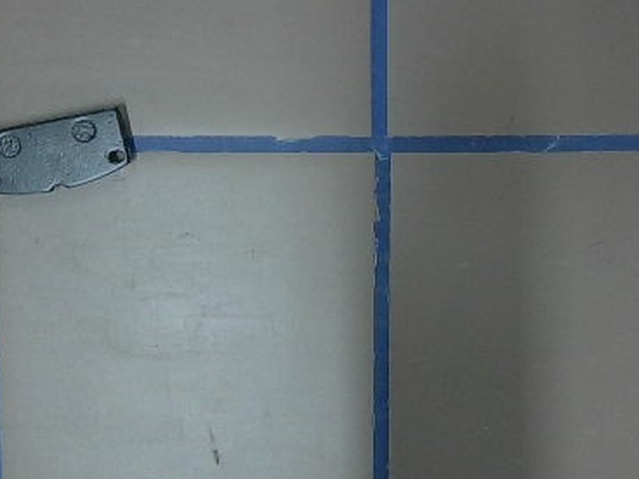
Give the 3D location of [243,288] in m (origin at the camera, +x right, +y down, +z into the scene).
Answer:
(-0.046, 0.030, 0.496)

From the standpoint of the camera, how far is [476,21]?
471 mm

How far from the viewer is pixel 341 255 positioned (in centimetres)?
49.2

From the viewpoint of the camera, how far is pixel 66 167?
47.7 centimetres

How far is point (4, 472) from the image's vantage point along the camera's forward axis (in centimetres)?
51.4

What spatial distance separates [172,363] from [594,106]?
301 mm

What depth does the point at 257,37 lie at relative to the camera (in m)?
0.474

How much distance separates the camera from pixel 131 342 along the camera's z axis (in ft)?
1.645

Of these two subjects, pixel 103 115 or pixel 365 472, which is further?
pixel 365 472

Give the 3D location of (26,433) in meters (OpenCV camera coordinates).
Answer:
(-0.181, 0.120, 0.510)

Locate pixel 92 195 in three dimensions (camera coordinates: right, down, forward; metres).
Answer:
(-0.136, -0.027, 0.489)

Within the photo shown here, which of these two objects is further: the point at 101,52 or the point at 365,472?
the point at 365,472

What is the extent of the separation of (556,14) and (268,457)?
0.323 meters

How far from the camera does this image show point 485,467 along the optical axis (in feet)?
1.672

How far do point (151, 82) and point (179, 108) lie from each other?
0.022 metres

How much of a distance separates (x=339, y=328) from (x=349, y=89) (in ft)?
0.480

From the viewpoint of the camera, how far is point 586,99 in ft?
1.564

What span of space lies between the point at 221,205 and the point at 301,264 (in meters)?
0.060

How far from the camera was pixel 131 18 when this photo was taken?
47.3 centimetres

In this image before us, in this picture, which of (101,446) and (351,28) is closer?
(351,28)

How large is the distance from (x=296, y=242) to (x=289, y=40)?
121 millimetres
